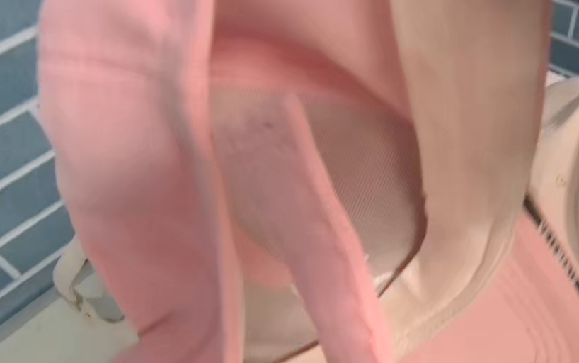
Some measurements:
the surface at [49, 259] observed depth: 49.7 centimeters
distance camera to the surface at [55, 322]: 44.5 centimeters
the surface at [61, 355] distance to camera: 42.2 centimeters
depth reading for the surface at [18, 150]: 44.3 centimeters
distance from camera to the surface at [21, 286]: 48.5 centimeters
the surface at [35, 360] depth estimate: 42.5 centimeters
